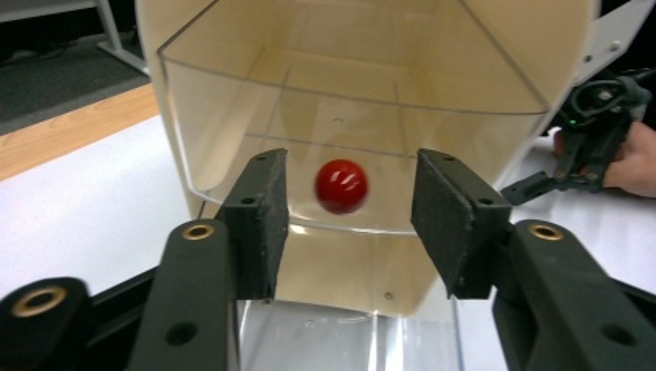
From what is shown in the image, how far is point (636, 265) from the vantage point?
11.19 inches

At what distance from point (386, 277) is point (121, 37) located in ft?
7.825

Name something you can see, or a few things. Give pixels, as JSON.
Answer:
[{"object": "small red round knob", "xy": [341, 186]}]

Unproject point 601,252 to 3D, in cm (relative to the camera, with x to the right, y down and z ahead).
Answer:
(23.7, 5.8, 28.9)

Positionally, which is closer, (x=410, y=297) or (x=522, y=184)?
(x=410, y=297)

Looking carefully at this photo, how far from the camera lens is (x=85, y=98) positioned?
1.532 m

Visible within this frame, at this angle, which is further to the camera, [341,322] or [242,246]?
[341,322]

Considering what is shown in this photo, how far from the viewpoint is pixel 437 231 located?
0.096m

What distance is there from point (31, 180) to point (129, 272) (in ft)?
0.444

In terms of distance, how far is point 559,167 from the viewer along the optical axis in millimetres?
291

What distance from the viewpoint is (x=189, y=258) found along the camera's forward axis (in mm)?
66

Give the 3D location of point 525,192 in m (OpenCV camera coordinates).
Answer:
(0.177, 0.006, 0.300)

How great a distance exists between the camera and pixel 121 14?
2030mm

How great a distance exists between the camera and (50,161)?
0.957 feet

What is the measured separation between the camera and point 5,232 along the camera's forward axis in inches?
9.25

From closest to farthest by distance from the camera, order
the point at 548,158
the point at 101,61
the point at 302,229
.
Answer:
1. the point at 302,229
2. the point at 548,158
3. the point at 101,61

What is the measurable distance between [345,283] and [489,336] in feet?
0.337

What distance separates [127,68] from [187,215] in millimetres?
1899
